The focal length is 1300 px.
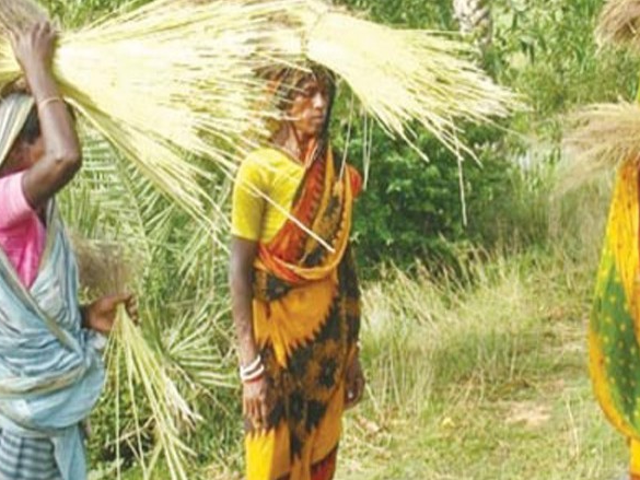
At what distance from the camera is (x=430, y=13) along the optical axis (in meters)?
7.61

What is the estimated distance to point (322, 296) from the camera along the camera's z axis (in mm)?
3639

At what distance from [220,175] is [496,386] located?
174cm

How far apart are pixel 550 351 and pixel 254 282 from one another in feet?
10.8

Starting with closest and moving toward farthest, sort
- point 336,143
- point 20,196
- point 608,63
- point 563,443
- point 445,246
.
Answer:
point 20,196 < point 563,443 < point 336,143 < point 445,246 < point 608,63

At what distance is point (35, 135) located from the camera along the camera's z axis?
288 cm

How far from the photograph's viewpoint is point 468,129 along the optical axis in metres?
7.76

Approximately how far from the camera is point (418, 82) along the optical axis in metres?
3.29

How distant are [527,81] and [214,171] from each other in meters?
5.28

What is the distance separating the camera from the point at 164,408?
343 centimetres

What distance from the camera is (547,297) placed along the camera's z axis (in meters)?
7.43

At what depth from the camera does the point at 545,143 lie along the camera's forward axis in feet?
31.1

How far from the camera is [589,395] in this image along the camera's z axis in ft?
19.0

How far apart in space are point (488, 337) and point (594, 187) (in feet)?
10.8

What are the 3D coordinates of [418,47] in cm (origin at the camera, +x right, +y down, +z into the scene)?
(25, -49, 333)

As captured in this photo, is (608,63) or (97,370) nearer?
(97,370)

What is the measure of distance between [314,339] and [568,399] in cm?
238

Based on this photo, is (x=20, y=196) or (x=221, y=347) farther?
(x=221, y=347)

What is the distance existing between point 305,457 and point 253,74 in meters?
1.15

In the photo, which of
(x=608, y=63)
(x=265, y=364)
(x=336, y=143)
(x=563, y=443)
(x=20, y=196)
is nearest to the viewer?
(x=20, y=196)

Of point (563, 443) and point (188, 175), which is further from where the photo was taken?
point (563, 443)

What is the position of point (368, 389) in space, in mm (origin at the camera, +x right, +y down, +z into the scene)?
(211, 658, 5727)

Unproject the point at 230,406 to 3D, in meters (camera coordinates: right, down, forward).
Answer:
(-0.39, 0.72, 5.61)
